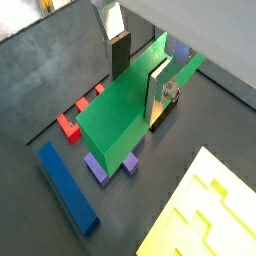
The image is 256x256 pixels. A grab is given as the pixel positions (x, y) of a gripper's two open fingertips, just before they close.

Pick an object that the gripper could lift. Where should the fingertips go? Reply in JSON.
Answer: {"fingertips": [[58, 197], [78, 175]]}

